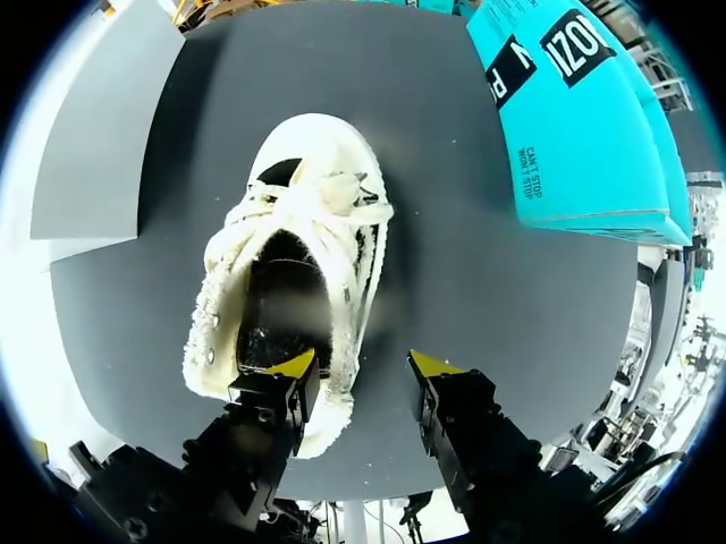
(1) Which object has the greater depth, point (504, 130) or the shoe at pixel (301, 227)?
A) point (504, 130)
B) the shoe at pixel (301, 227)
Solution: A)
(2) Is point (187, 339) farther from the camera than point (310, 139), or is it the other way around?
A) point (310, 139)
B) point (187, 339)
Solution: B)
(3) what is the distance from camera to point (410, 441) minus the distance to point (354, 207)
A) 18.4 cm
B) 63.2 cm
C) 10.0 cm
D) 34.1 cm
Solution: C)
(4) How far away from the viewer does point (397, 87) sit?
A) 17.2 cm
B) 8.8 cm
Solution: A)
(5) Depth reading at point (474, 305)?
A) 35.4 cm
B) 19.6 cm
C) 10.9 cm
Solution: B)
